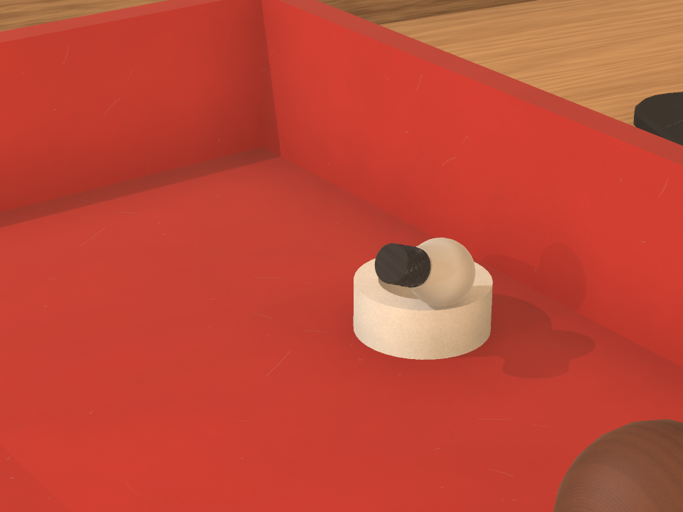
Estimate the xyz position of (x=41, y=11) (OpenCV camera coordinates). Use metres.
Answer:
(-0.151, -0.123, 0.875)

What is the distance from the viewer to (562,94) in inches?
34.14

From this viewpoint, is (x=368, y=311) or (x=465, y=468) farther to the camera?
(x=368, y=311)

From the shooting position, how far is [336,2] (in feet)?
3.13

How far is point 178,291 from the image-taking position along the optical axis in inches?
25.66

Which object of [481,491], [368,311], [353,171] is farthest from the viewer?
[353,171]

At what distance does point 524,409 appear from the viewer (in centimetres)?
57.2

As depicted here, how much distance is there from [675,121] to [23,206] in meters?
0.30

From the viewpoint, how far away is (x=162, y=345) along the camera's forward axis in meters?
0.61

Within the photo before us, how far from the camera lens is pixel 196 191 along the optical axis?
0.74m

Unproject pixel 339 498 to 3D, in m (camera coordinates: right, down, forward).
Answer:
(-0.001, 0.073, 0.522)

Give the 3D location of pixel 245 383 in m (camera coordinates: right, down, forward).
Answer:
(-0.033, 0.043, 0.587)

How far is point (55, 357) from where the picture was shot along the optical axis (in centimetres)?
60.4

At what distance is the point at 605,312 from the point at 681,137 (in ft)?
0.61

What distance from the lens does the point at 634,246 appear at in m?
0.60

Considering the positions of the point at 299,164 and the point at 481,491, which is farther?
the point at 299,164

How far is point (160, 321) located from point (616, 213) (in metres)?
0.17

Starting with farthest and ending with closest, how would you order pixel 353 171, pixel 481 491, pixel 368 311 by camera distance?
pixel 353 171, pixel 368 311, pixel 481 491

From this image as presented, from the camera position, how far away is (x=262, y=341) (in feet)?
2.02

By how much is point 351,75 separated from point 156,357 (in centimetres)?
17.3

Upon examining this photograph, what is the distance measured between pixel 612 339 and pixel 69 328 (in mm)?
194

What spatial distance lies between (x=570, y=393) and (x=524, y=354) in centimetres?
3.1

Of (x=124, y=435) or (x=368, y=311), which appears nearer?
(x=124, y=435)
